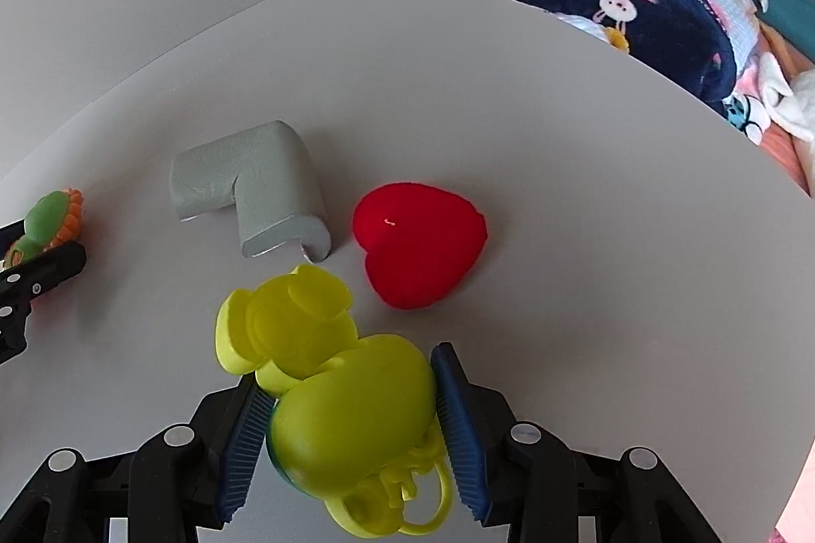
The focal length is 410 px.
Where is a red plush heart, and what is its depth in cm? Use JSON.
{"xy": [421, 250], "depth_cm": 13.4}
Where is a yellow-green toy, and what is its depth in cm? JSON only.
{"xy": [347, 407], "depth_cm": 9.1}
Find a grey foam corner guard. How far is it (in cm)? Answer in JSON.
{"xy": [254, 190], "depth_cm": 14.9}
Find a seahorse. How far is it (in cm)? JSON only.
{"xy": [47, 220], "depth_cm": 17.2}
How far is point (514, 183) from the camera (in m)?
0.169
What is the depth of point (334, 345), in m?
0.105
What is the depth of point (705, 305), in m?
0.123
